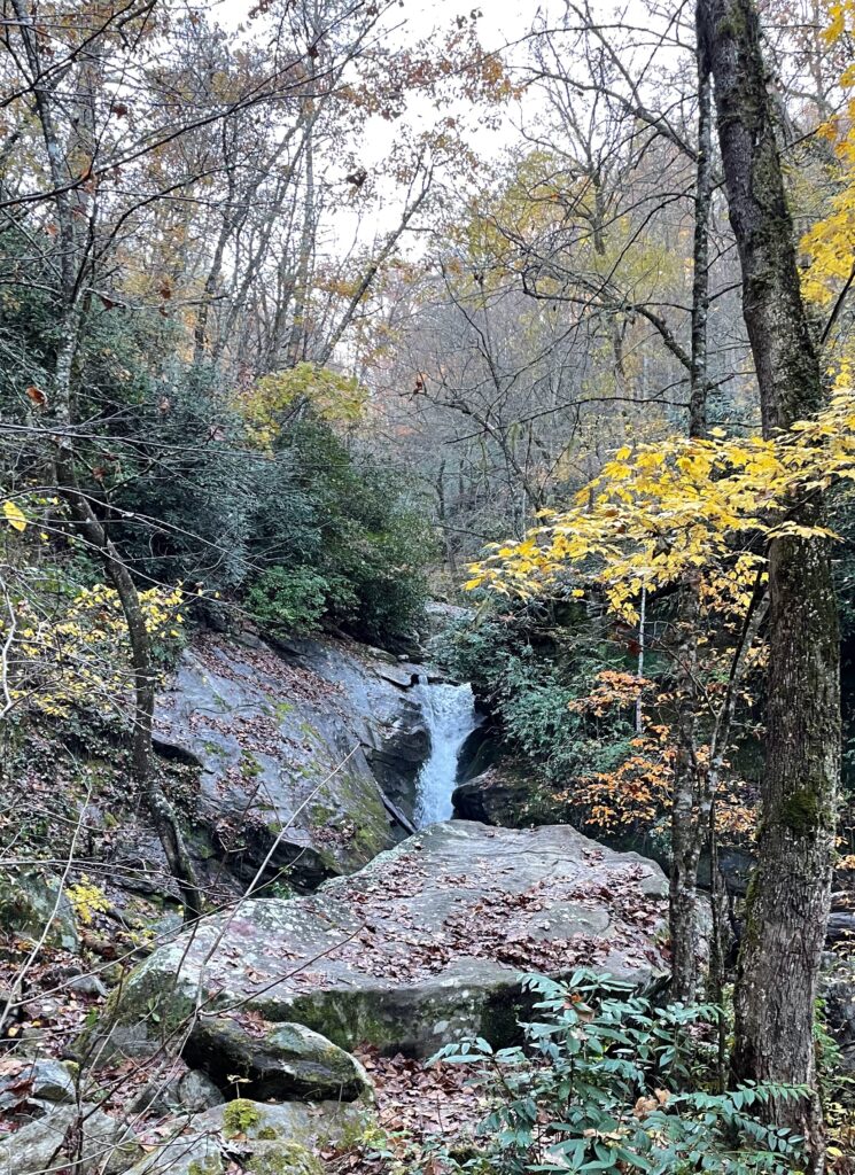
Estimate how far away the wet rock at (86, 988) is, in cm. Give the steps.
Opposite edges: (65, 988), (103, 983)
True size ≈ 26.1 cm
Size in the image = √((103 - 65)² + (988 - 983)²) = 38 px
Focal length ≈ 660 px
Depth = focal length × true size / size in the image = 660 × 26.1 / 38 = 453.3 cm
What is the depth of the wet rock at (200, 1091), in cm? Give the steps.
Opposite edges: (178, 1098), (224, 1098)
True size ≈ 24.7 cm
Size in the image = 224 - 178 = 46 px
Depth = focal length × true size / size in the image = 660 × 24.7 / 46 = 354.4 cm
